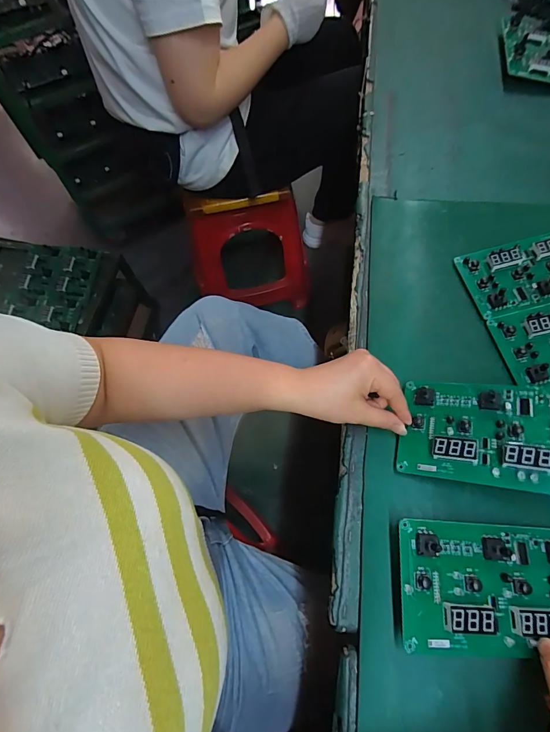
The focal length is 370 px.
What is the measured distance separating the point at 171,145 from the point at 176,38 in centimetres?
67.4

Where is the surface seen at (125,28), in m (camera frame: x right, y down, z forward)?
(-0.237, -0.538, 0.619)

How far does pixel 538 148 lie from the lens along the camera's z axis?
596 millimetres

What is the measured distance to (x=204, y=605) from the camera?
9.84 inches

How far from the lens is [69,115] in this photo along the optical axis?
43.83 inches

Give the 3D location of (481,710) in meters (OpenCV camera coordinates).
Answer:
(0.173, 0.287, 0.299)

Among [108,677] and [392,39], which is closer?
[108,677]

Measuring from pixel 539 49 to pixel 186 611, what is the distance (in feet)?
3.421

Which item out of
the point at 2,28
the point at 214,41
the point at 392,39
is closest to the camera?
the point at 214,41

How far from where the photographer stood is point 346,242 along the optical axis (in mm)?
1166

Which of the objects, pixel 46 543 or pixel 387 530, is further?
pixel 387 530

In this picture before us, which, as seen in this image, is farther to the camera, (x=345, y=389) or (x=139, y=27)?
(x=139, y=27)

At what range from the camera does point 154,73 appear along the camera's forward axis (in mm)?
661

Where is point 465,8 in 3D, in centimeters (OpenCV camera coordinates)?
(42.0, -78.2, 81.1)

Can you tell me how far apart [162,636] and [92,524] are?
0.250 ft

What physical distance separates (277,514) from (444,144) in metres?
0.980

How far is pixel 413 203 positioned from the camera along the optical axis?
554 mm

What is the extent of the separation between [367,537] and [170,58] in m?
0.755

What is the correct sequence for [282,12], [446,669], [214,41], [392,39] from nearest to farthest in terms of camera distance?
[446,669] → [214,41] → [282,12] → [392,39]

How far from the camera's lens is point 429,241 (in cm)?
51.6

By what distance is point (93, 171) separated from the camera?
4.182ft

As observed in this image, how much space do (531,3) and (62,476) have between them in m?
1.236

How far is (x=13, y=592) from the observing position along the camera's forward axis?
17.4cm
